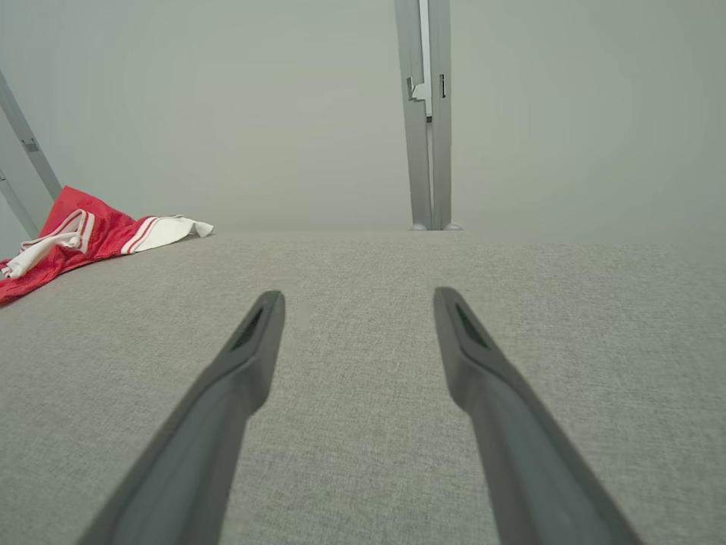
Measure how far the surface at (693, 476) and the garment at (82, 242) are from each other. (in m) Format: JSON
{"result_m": 0.63}

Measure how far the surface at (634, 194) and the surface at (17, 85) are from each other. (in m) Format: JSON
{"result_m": 1.33}

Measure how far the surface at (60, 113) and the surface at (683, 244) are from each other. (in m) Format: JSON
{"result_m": 1.19}

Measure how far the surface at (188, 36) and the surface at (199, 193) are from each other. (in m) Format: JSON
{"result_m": 0.32}

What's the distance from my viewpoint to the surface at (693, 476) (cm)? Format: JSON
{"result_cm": 17}

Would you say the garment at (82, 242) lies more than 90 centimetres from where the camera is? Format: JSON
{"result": false}

